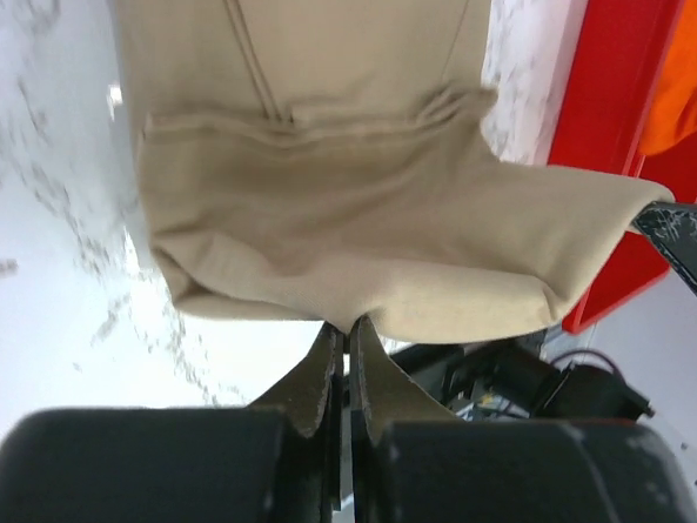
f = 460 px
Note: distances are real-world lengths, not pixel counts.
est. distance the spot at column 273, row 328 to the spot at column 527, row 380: 0.317 m
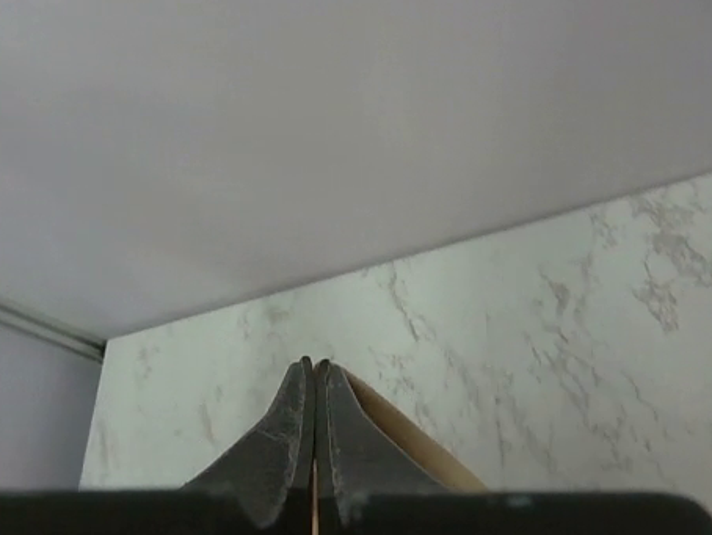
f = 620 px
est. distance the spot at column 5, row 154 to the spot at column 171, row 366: 0.357 m
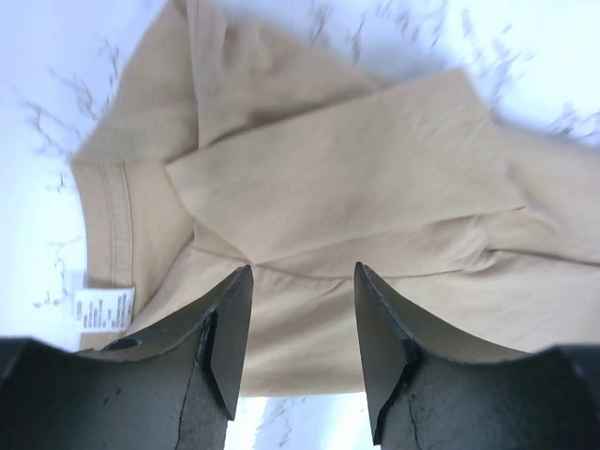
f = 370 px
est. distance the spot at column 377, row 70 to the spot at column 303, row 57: 0.045 m
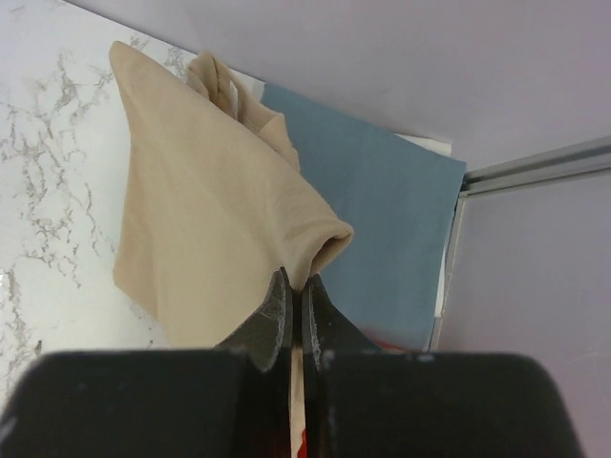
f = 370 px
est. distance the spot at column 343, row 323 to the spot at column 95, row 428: 0.070 m
